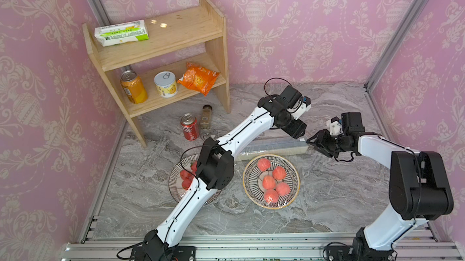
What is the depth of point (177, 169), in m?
0.919
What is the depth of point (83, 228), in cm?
86.4
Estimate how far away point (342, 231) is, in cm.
80.6
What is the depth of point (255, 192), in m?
0.879
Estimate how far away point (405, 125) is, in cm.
101.2
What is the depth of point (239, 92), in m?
1.209
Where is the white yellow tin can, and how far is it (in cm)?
(165, 81), 87.0 cm
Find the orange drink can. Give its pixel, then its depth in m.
(132, 83), 0.797 m
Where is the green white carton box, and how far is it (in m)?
(130, 31), 0.723 m
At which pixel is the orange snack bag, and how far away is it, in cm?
(195, 77), 89.0 cm
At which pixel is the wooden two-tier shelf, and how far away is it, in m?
(183, 58), 1.128 m
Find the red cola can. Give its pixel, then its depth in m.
(189, 124), 0.952 m
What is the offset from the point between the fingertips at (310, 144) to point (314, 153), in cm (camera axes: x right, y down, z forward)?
2.5, 4.1, 2.6
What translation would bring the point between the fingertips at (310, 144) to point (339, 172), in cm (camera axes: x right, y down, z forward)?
10.3, 10.5, -2.6
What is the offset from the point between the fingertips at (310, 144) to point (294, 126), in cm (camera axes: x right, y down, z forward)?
-8.6, -7.7, -10.2
